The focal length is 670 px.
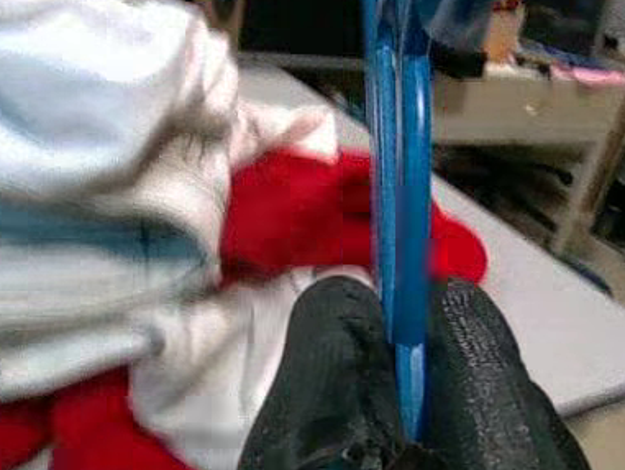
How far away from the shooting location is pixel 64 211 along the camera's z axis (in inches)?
10.13

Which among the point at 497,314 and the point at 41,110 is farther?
the point at 41,110

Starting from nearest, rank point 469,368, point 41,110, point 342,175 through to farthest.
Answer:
point 469,368, point 41,110, point 342,175

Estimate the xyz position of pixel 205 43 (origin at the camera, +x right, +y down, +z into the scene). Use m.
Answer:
(-0.046, -0.083, 0.294)

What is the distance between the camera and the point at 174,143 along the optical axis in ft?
0.88

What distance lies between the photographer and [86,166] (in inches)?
9.26

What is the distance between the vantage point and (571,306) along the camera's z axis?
49.3 cm

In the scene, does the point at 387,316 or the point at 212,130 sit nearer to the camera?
the point at 387,316

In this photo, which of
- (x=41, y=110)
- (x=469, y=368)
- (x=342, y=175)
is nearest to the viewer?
(x=469, y=368)

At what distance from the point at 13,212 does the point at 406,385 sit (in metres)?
0.22

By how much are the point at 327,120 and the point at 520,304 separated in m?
0.20

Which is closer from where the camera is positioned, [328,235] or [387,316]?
[387,316]

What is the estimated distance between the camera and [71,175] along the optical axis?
23.5 cm

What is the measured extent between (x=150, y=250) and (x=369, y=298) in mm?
194

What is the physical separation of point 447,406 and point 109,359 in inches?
8.40

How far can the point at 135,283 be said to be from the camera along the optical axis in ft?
0.85

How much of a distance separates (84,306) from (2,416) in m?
0.06

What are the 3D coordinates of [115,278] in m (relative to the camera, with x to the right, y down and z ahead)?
(-0.076, 0.017, 0.258)

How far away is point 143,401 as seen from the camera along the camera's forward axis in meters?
0.27

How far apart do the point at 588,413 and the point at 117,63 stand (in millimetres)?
329

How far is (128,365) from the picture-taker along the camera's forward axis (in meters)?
0.28

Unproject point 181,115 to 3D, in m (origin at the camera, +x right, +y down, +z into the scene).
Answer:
(-0.051, -0.045, 0.260)

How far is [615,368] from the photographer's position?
0.43 m
